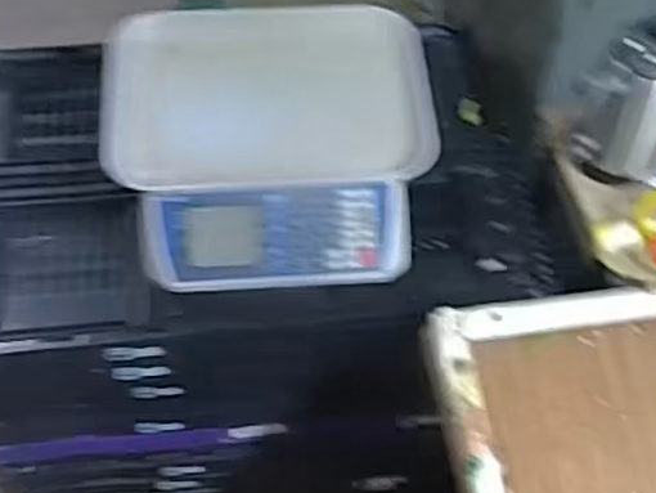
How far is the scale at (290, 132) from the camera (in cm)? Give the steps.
Opposite edges: (98, 147), (441, 147)
Real size: about 32.1 cm
Apparent size = 441 - 98 = 343 px
Focal length: about 850 px
Depth = focal length * real size / apparent size = 850 * 32.1 / 343 = 79.5 cm
